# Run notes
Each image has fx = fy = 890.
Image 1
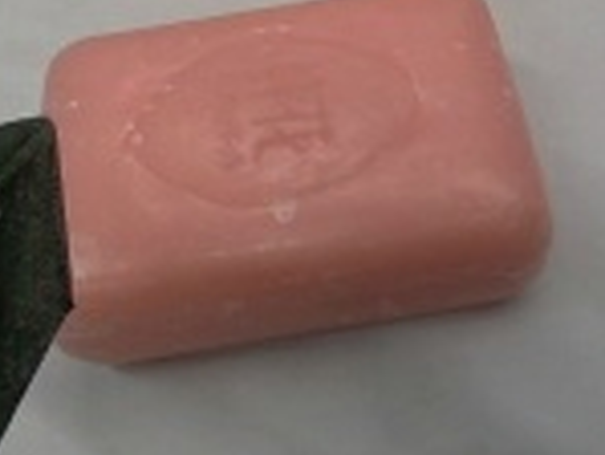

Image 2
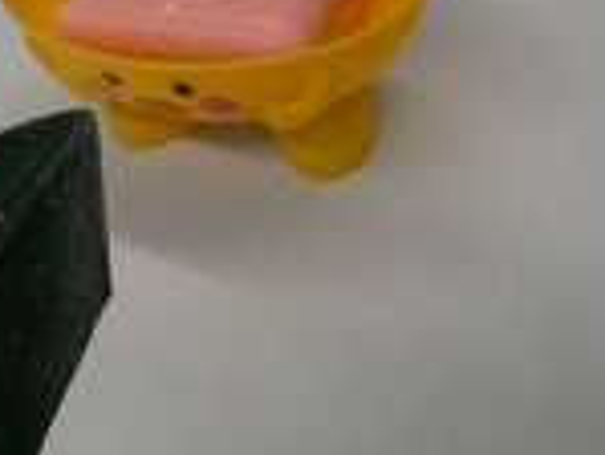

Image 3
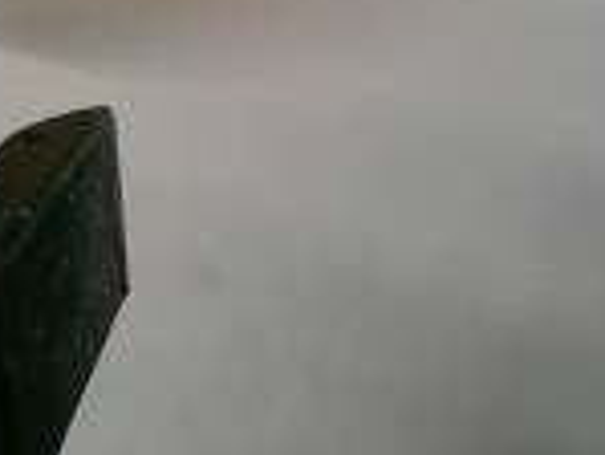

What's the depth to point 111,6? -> approx. 214 mm
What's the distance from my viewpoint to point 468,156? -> approx. 167 mm
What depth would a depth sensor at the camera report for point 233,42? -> approx. 197 mm
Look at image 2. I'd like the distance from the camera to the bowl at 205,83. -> approx. 215 mm
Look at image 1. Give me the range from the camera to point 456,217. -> approx. 126 mm
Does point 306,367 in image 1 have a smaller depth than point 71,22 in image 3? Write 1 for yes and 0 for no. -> 1
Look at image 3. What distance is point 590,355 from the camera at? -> approx. 143 mm
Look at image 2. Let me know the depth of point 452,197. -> approx. 241 mm
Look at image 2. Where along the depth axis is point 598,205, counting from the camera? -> approx. 229 mm
